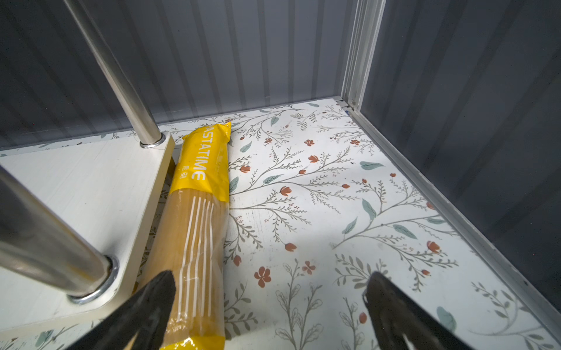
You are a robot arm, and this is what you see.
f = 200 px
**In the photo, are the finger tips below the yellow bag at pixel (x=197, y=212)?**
yes

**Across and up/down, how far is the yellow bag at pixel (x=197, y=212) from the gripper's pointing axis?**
7.2 cm left, 3.9 cm down

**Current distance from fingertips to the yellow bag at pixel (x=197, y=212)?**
13.0 cm

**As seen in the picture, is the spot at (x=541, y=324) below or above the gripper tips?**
below

